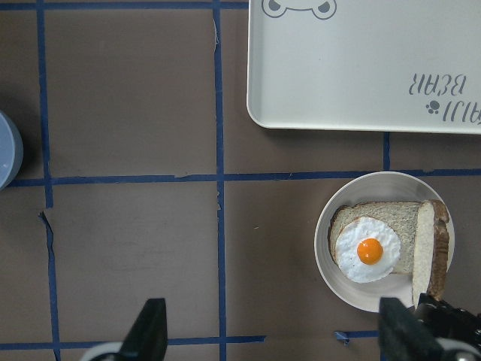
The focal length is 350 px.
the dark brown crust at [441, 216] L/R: right
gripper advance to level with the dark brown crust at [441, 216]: 26.5 centimetres
